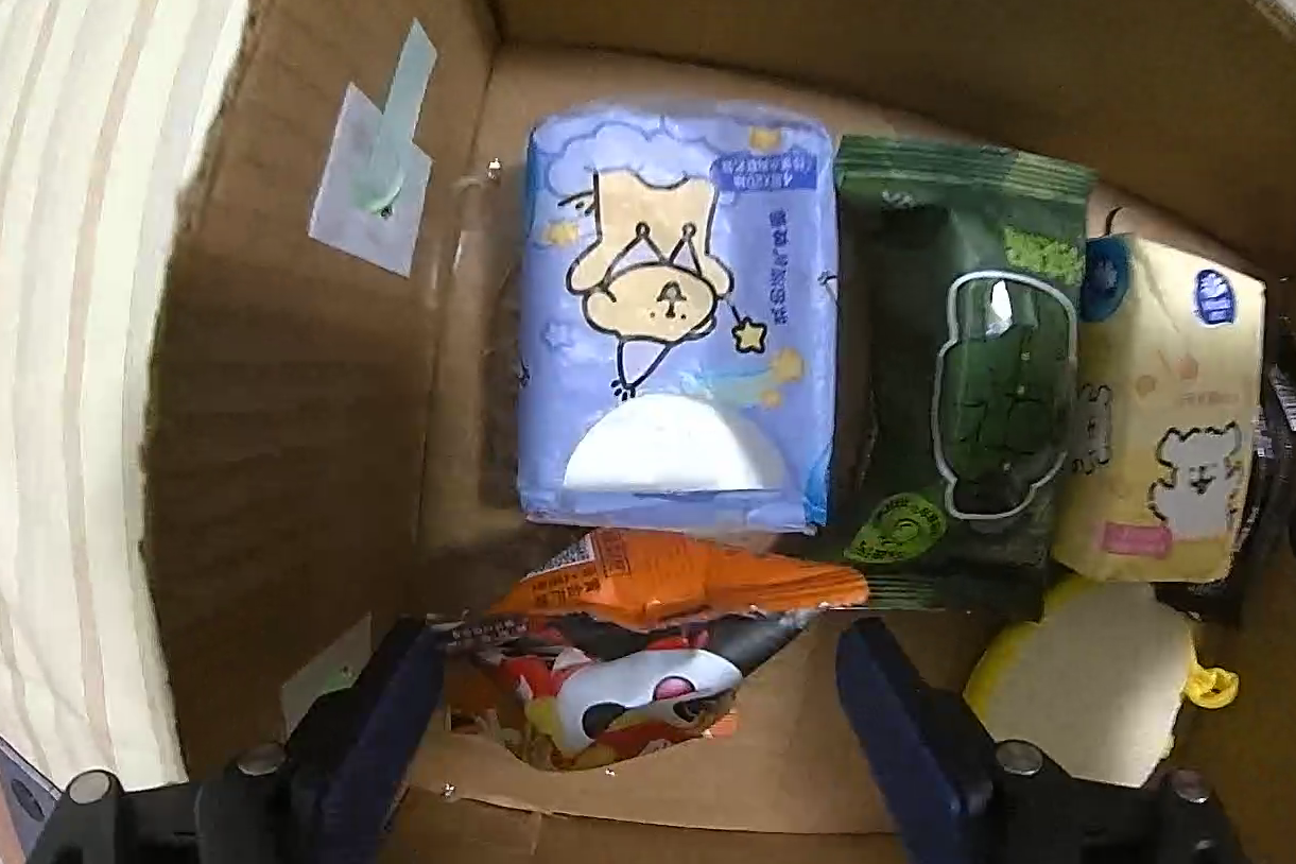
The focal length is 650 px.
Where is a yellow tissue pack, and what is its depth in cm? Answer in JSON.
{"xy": [1170, 329], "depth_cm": 12.1}
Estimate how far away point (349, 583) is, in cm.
13.4
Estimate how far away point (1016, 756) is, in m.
0.070
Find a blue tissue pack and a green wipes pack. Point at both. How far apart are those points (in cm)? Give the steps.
Blue tissue pack: at (680, 234), depth ≈ 13.1 cm
Green wipes pack: at (969, 238), depth ≈ 12.6 cm
Gap in the image plane ≈ 6.5 cm
Depth gap = 13.1 - 12.6 = 0.5 cm
Distance = sqrt(gap in the image plane^2 + depth gap^2) = sqrt(6.5^2 + 0.5^2) = 6.5 cm
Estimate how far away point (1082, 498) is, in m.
0.142
